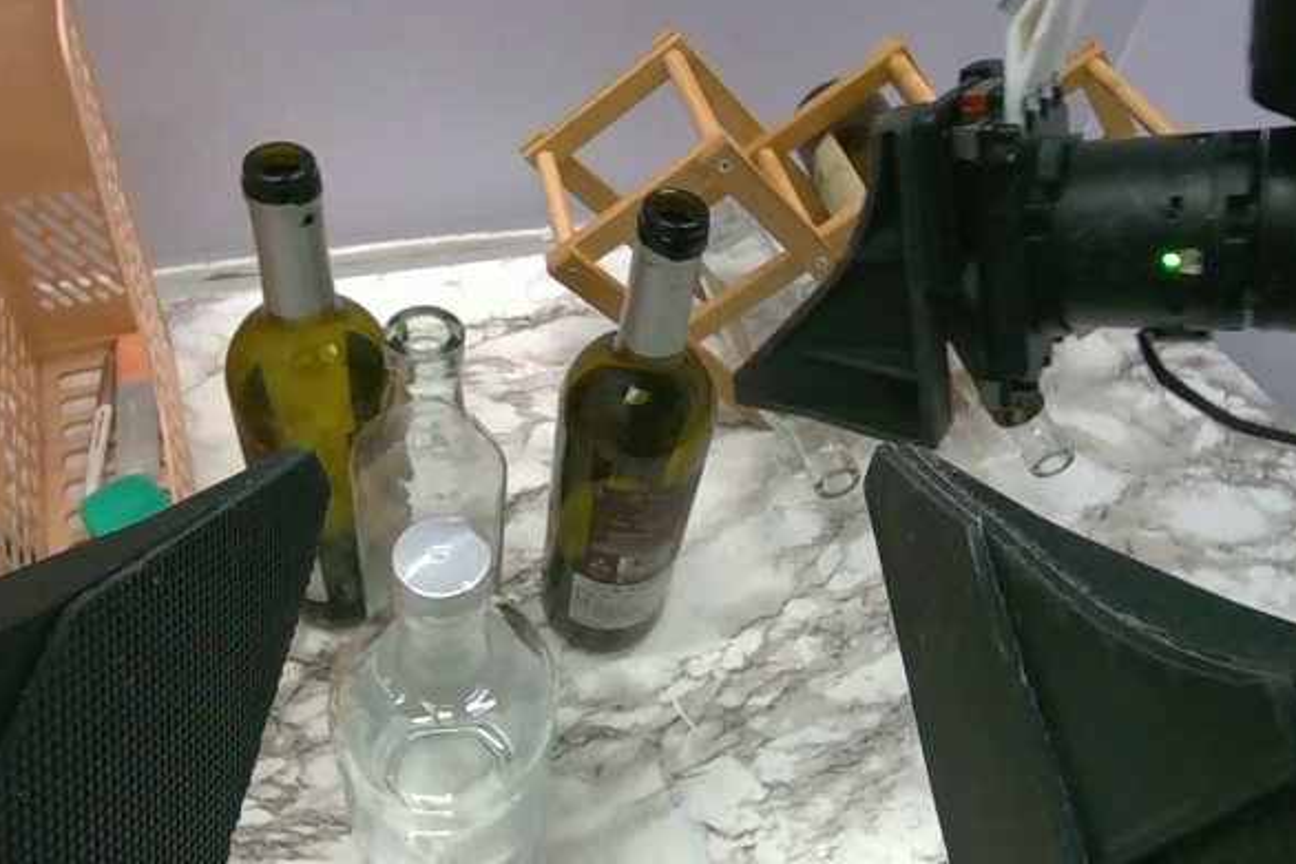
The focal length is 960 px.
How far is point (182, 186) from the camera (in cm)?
69.2
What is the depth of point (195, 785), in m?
0.10
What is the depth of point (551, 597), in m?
0.53
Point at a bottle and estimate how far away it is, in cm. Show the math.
Position in the image: (638, 401)
Opposite edges: (560, 412), (712, 428)
Size in the image = sqrt((712 - 560)^2 + (428 - 412)^2) = 153 px
Real size ≈ 6.9 cm
Depth = focal length * real size / size in the image = 960 * 6.9 / 153 = 43.3 cm
